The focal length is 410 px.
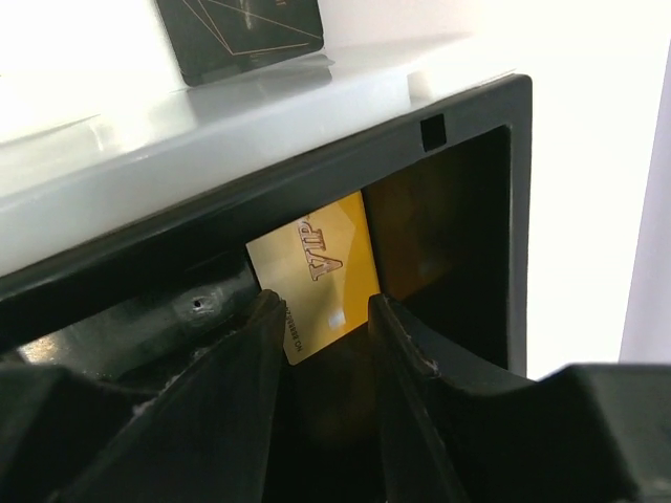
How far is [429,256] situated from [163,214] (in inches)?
4.23

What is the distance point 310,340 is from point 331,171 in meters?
0.12

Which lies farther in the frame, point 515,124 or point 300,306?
point 300,306

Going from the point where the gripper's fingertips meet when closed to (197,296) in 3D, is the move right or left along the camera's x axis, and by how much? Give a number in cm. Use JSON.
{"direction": "left", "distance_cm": 4.8}

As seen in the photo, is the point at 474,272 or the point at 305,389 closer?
the point at 474,272

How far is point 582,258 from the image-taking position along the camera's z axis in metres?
0.32

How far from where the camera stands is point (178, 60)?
0.12 m

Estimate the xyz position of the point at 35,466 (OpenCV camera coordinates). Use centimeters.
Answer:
(-2.3, 1.7, 3.2)

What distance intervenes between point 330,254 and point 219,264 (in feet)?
0.16

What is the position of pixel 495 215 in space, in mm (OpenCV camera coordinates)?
(47, -10, 119)

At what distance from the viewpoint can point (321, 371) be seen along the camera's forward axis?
0.18 m

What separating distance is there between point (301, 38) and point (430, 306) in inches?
4.44

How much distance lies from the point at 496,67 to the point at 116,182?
86mm

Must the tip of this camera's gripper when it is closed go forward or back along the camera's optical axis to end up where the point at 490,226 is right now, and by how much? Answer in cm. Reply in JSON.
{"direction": "back", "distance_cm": 2.7}

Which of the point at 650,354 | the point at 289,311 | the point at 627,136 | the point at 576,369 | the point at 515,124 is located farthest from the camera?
the point at 650,354

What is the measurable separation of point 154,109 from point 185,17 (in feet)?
0.12

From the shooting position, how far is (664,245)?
0.37 meters

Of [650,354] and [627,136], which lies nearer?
[627,136]

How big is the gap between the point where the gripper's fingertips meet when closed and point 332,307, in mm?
38

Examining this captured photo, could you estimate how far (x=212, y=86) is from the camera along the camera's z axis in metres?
0.12

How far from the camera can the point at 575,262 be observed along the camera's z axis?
0.31 meters

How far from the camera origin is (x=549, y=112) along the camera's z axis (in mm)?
238

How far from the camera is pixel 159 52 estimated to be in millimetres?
123

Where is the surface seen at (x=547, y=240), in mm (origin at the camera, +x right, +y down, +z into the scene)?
(147, -5, 281)

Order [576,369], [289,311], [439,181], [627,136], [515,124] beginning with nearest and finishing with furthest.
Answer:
[576,369], [515,124], [439,181], [289,311], [627,136]

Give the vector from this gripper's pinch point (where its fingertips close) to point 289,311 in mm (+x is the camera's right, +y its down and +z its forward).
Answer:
(-16, 8, 26)

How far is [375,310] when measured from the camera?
12.8 centimetres
